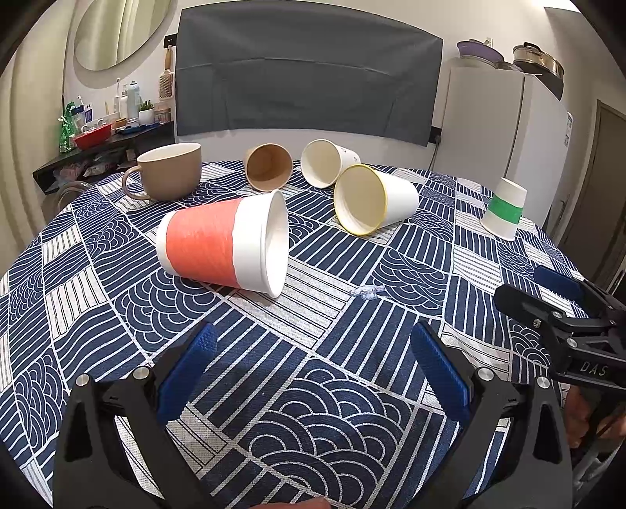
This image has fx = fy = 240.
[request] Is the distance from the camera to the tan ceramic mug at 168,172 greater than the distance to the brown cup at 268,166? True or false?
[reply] false
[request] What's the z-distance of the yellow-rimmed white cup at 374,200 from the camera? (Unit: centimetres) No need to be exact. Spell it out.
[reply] twenty-four centimetres
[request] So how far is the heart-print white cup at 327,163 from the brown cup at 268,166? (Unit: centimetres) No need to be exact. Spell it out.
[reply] nine centimetres
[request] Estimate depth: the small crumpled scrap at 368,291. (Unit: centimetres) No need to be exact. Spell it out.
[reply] nineteen centimetres
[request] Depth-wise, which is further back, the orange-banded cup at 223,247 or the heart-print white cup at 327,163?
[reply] the heart-print white cup
